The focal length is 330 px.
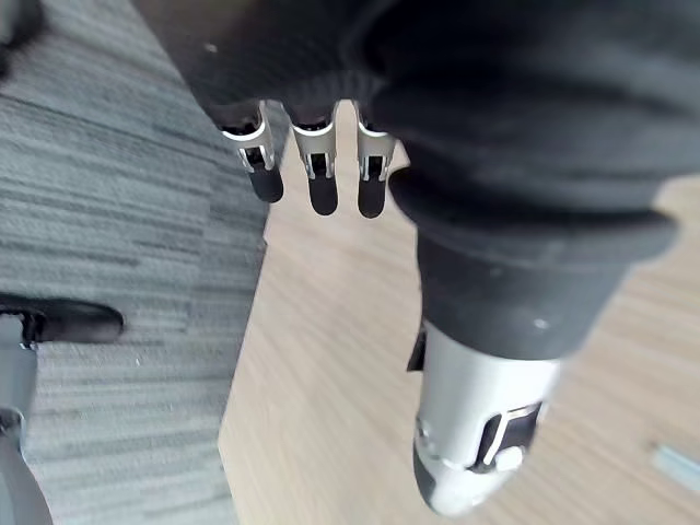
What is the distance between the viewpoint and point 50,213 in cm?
48.3

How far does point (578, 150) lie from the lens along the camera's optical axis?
0.046 meters

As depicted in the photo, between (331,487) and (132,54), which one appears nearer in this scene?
(331,487)

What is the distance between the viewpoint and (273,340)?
58.4cm

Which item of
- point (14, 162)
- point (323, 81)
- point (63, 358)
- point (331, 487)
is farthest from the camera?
point (63, 358)

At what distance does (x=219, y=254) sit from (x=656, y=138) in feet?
2.166

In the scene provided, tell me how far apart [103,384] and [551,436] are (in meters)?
0.687

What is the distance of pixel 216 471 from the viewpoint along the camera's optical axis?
0.754 meters

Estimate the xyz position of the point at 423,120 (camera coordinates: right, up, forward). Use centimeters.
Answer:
(1.0, 2.4, 5.3)

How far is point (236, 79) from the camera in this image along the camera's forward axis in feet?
0.231

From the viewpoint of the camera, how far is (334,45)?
0.188ft

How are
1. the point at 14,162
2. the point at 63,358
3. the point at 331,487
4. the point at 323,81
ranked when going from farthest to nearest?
1. the point at 63,358
2. the point at 14,162
3. the point at 331,487
4. the point at 323,81

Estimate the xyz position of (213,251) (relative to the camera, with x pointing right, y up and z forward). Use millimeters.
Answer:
(-274, 39, 623)

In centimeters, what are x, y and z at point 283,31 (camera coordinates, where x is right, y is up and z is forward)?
(-1.3, 4.1, 5.7)

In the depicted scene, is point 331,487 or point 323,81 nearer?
point 323,81

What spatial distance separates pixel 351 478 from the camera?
36.2 cm

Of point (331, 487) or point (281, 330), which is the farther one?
point (281, 330)

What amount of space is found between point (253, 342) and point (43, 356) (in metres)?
0.321

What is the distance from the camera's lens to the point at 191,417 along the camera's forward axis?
0.688m

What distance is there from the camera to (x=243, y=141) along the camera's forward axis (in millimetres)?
128

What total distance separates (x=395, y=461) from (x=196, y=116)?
58.0cm

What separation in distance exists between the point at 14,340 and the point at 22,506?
0.903ft

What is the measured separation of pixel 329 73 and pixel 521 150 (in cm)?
3.9
